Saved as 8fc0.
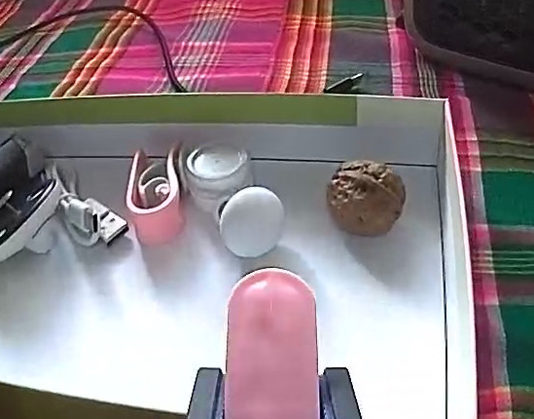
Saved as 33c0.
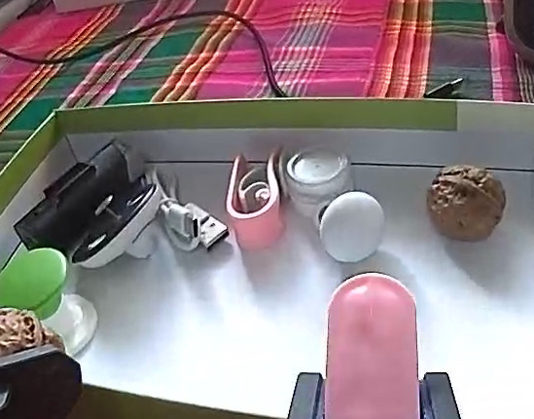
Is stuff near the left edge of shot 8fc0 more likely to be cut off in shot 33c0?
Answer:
no
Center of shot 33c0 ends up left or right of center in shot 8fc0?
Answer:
left
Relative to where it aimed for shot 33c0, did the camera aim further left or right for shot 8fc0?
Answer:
right
